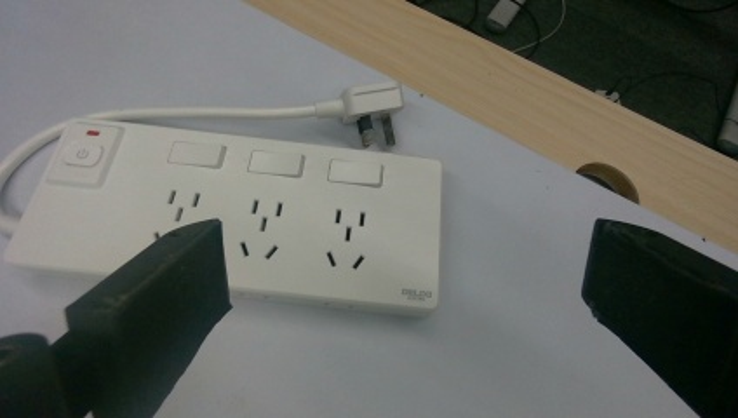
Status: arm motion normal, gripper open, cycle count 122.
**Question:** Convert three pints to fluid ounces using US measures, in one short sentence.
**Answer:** Three US pints equal 48 US fluid ounces.

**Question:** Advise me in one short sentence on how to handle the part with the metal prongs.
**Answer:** Grip it by its white plastic body rather than by the prongs or the cord, and keep it dry.

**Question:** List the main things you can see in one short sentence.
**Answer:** I can see a white power strip with its cord and plug, a table with a wood-coloured edge, and two dark gripper fingers.

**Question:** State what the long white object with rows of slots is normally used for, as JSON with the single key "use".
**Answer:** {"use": "supplying mains power to several electrical devices from one wall outlet"}

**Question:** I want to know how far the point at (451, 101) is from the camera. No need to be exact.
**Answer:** approx. 29 centimeters

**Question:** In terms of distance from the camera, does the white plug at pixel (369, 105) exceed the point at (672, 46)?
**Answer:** no

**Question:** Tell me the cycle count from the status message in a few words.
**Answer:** 122 cycles

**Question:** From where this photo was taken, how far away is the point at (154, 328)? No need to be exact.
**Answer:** approx. 7 centimeters

